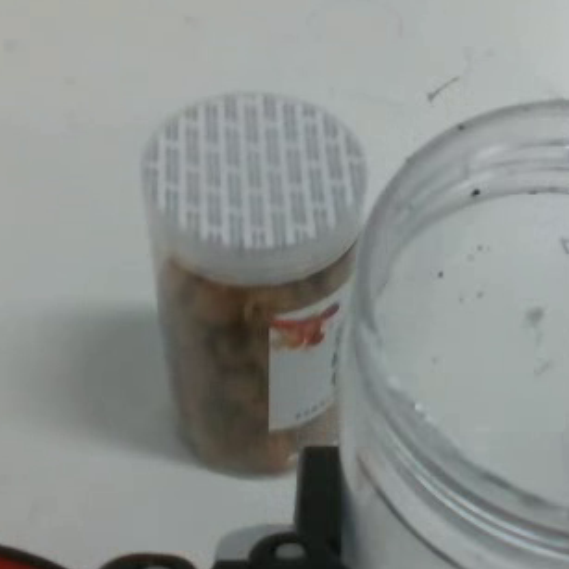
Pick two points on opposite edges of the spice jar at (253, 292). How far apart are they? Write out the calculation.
Actual size: about 12.8 cm
Edge pixels: (253, 95), (253, 471)
Size in pixels = 471 - 95 = 376 px
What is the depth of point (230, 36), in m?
0.54
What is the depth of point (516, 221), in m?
0.18
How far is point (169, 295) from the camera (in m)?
0.34
